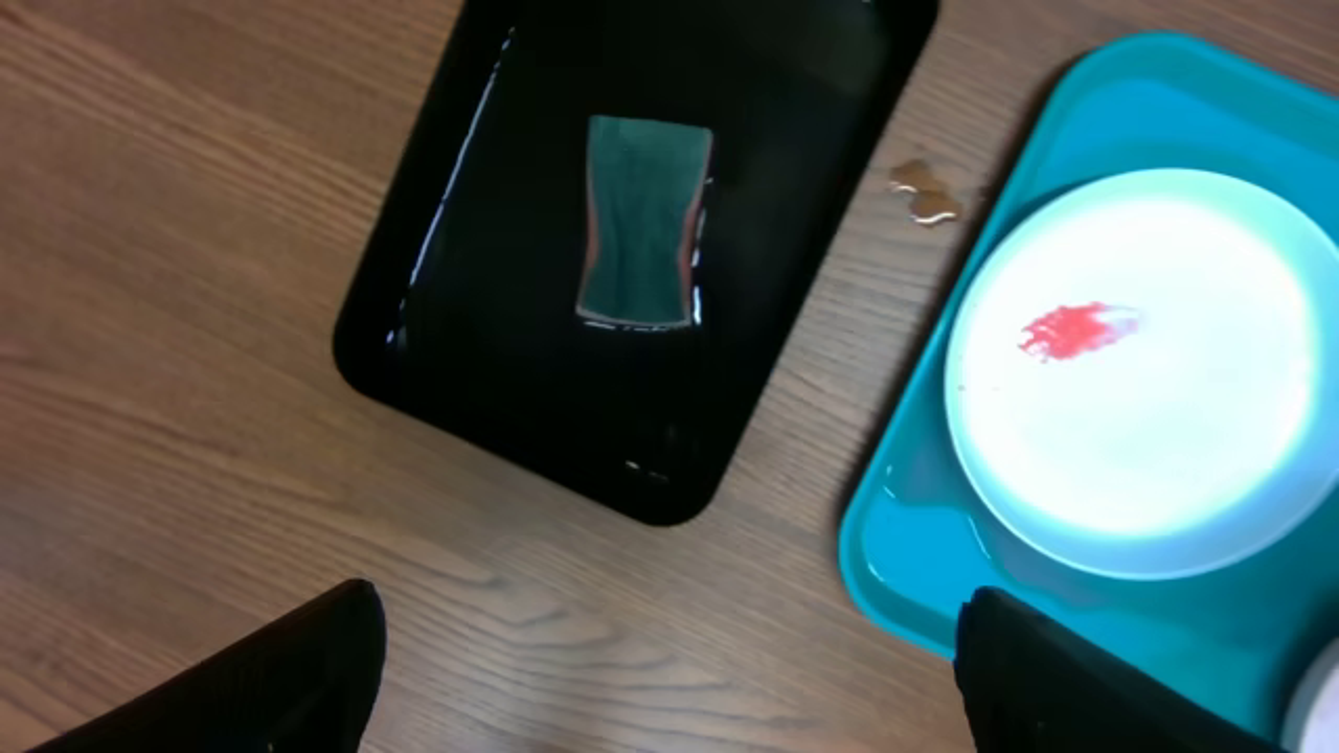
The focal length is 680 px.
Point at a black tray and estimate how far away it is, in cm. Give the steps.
Pixel: (607, 404)
Edge pixels: (428, 96), (814, 273)
Size in the image = √((814 − 428)² + (273 − 96)²) = 425 px
Real size ≈ 19.3 cm
Depth = focal length × real size / size in the image = 680 × 19.3 / 425 = 30.9 cm
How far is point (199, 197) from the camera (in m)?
0.344
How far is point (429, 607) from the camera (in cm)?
35.9
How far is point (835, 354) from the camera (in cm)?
33.6
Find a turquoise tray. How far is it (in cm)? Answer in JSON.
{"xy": [1160, 103], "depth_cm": 31.2}
